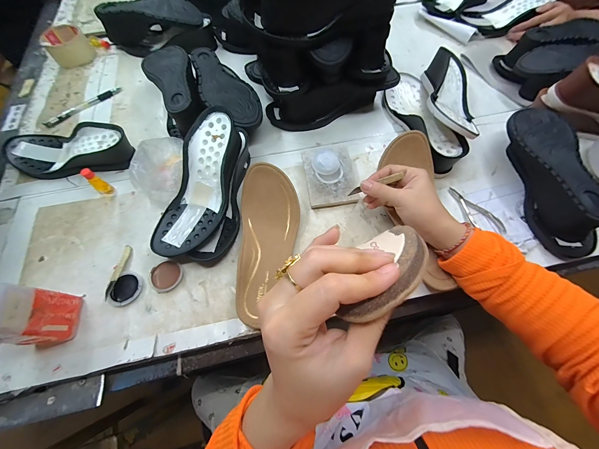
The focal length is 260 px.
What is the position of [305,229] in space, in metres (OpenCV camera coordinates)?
(0.009, 0.008, 0.404)

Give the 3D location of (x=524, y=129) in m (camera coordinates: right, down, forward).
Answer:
(0.347, -0.146, 0.397)

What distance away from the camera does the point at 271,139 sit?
48.7cm

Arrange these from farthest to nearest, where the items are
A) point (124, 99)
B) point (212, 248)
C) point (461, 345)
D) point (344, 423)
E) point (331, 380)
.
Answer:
point (461, 345), point (124, 99), point (212, 248), point (344, 423), point (331, 380)

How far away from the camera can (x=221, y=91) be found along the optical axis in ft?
1.45

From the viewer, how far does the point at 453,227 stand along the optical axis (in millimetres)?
309

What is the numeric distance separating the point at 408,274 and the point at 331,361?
66 millimetres

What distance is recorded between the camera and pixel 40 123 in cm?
50.3

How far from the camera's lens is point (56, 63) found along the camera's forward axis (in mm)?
593

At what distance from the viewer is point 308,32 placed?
14.56 inches

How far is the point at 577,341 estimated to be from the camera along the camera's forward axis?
26.1cm

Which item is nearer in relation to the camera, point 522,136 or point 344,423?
point 344,423

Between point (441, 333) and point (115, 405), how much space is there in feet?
4.68

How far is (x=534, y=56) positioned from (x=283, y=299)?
2.180 feet

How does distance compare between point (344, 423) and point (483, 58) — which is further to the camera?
point (483, 58)

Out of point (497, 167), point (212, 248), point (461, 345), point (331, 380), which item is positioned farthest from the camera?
point (461, 345)

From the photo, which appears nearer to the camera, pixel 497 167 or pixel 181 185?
pixel 181 185

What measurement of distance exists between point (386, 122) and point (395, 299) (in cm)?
45.3

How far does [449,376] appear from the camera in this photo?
18.95 inches

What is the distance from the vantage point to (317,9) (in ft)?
1.14

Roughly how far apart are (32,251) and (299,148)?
452 mm

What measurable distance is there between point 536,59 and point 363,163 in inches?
15.00

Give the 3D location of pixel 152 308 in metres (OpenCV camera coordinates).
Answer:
(-0.199, 0.114, 0.348)
